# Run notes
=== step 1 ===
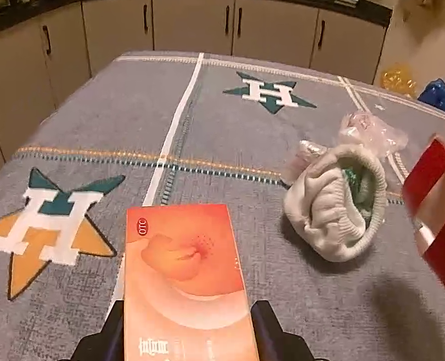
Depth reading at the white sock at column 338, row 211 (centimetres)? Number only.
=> 15.1
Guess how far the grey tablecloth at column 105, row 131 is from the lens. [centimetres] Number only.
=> 25.2
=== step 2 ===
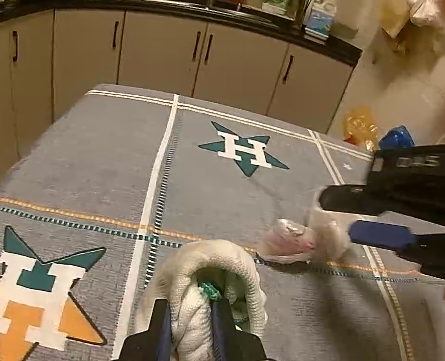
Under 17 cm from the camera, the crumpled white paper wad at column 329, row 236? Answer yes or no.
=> No
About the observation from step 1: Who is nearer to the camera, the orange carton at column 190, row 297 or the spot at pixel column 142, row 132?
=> orange carton at column 190, row 297
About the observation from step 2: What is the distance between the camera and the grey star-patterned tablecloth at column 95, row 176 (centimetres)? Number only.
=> 24.8
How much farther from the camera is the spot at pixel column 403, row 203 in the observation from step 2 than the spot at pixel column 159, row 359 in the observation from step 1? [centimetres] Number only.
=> 7.3
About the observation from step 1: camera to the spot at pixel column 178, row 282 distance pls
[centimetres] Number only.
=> 10.8
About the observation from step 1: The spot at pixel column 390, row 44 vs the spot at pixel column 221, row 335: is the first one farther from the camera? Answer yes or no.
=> Yes
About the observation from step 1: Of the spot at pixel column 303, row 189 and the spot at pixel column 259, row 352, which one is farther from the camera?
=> spot at pixel column 303, row 189
